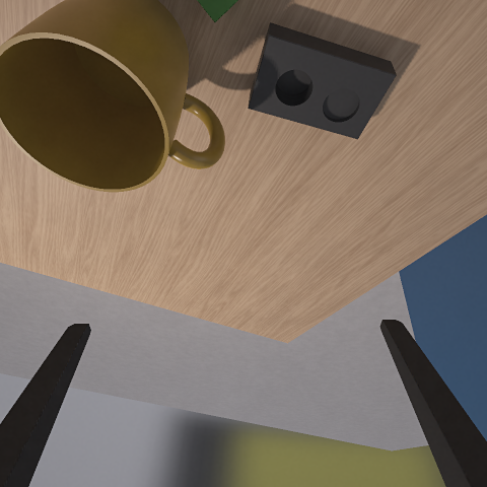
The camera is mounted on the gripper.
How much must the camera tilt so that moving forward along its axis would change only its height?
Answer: 51 deg
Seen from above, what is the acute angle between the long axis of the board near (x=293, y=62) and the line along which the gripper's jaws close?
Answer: 14 deg
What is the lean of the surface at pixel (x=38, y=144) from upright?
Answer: 0 deg
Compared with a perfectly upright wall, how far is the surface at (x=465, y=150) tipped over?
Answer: 90 deg
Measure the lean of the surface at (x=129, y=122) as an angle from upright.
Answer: 6 deg
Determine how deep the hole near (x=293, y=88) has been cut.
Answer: 15 millimeters
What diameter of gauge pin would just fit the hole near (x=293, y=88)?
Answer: 23 millimeters
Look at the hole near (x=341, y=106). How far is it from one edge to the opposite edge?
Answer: 23 millimeters
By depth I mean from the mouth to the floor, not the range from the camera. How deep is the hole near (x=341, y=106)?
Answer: 4 millimeters
